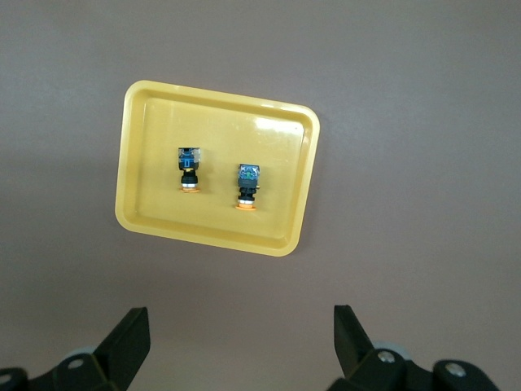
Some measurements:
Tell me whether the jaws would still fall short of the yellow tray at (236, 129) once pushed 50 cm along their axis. no
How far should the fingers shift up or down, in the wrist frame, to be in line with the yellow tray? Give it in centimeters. 13.1 cm up
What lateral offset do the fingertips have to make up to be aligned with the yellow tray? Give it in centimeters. 3.1 cm to the left
